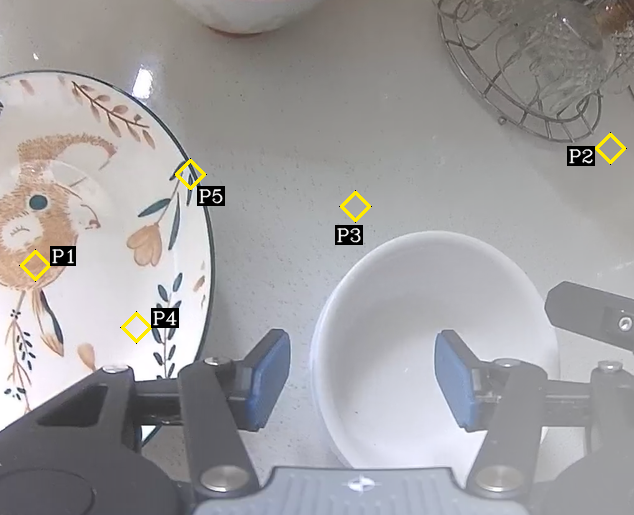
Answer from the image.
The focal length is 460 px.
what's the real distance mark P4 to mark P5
approximately 70 mm
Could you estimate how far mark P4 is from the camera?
approximately 193 mm
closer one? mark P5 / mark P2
mark P5
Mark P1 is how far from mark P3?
approximately 175 mm
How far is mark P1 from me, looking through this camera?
approximately 186 mm
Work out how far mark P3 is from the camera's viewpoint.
approximately 267 mm
